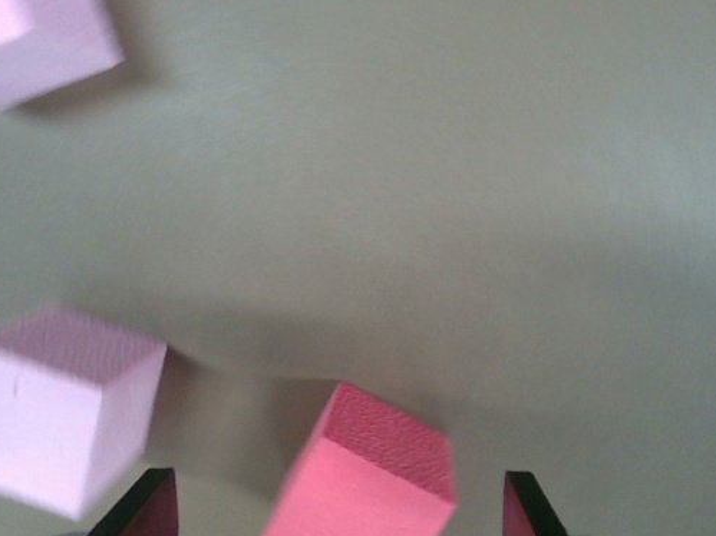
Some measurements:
Which has more distance from the camera: point column 267, row 219 or the pink block at column 48, row 409?
Point column 267, row 219 is deeper.
the depth at point column 349, row 318? Roughly is fine.
About 0.26 metres.
For my depth test, please say which of point column 178, row 477 and point column 564, row 294 is the farther object.
Point column 178, row 477.
Tell me how far it is between the pink block at column 48, row 409 and point column 419, row 336. Roughly is fine.
Straight line: 0.16 metres.
0.5 metres: is point column 92, row 338 farther than that from the camera? Return a boolean.
false
please estimate depth for point column 168, row 429
Roughly is fine.
0.29 metres from the camera.
